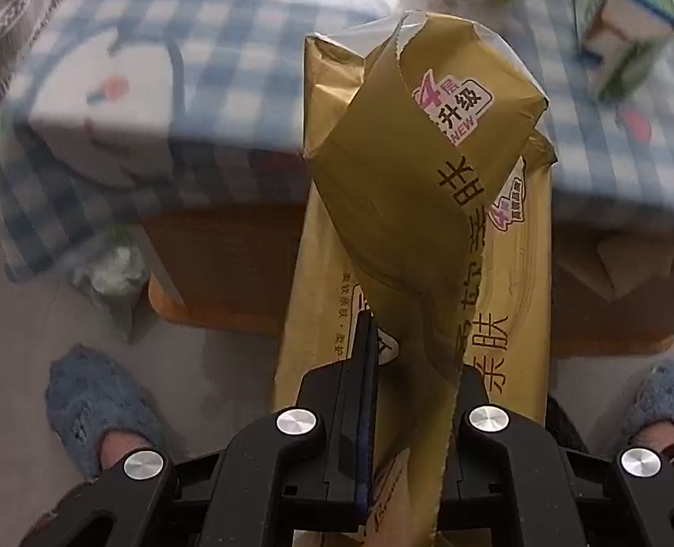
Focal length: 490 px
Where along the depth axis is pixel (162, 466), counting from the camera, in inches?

2.9 in.

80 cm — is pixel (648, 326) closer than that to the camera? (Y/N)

Y.

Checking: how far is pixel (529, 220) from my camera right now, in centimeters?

15.2 cm.

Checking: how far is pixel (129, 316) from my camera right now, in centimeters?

59.9 cm.

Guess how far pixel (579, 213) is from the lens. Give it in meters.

0.205 m.

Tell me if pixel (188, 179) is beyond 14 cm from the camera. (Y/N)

Y.

